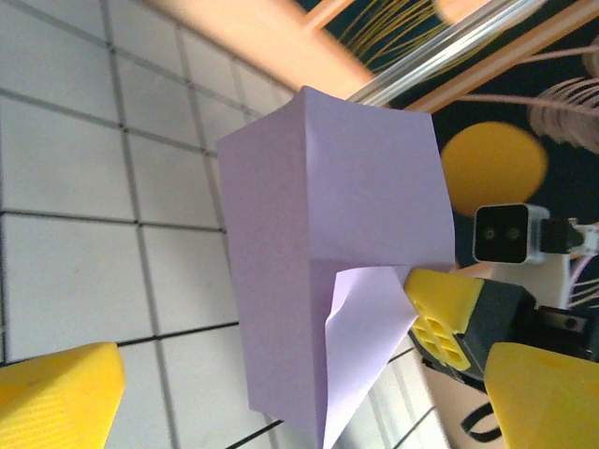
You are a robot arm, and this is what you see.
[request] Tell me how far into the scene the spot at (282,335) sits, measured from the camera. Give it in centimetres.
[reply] 21.3 cm.
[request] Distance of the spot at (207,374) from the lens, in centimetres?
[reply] 31.7 cm.
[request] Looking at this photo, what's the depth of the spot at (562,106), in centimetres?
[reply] 64.0 cm.
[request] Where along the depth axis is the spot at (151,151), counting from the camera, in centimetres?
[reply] 36.9 cm.
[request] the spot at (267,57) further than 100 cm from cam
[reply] No.
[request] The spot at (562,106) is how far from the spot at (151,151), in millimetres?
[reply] 681 mm.
